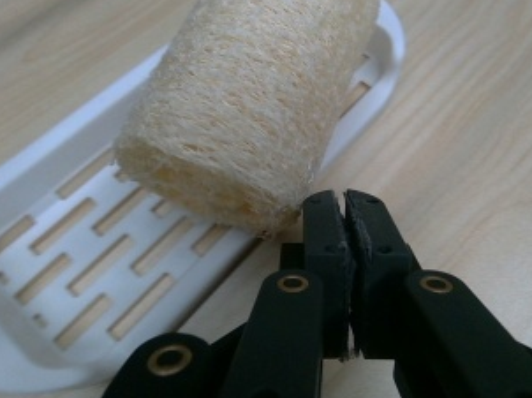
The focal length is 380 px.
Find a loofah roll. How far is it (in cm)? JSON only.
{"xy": [222, 141], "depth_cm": 8.7}
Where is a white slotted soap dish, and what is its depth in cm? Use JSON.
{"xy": [80, 265], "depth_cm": 11.3}
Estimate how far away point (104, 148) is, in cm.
12.7
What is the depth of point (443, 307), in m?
0.064
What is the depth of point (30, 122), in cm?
13.2
